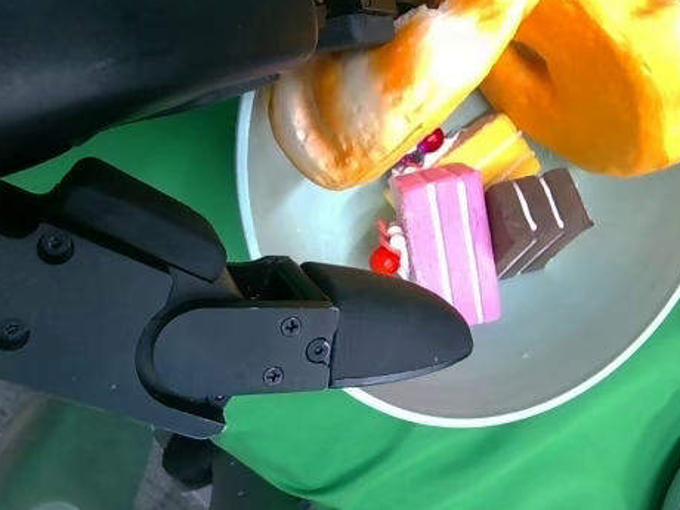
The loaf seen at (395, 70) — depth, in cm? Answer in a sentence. Along the camera's viewing axis, the loaf seen at (395, 70) is 14.0 cm out.
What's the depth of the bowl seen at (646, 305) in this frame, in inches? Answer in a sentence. The estimated depth of the bowl seen at (646, 305) from the camera is 9.8 in.
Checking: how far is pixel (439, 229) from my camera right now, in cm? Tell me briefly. The distance between the lens and pixel (439, 229) is 23.3 cm.
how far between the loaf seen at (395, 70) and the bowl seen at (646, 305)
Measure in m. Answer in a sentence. The real-world distance between the loaf seen at (395, 70) and the bowl seen at (646, 305) is approximately 0.172 m.
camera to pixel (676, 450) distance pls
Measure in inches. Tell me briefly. In camera coordinates, pixel (676, 450) has a depth of 16.0 in.
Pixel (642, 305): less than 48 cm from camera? yes
